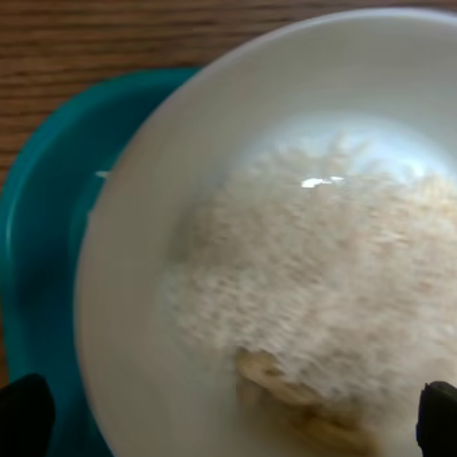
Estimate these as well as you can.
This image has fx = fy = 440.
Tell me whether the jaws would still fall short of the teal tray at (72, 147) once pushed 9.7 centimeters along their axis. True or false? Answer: false
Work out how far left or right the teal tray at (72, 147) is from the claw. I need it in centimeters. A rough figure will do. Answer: left 4 centimeters
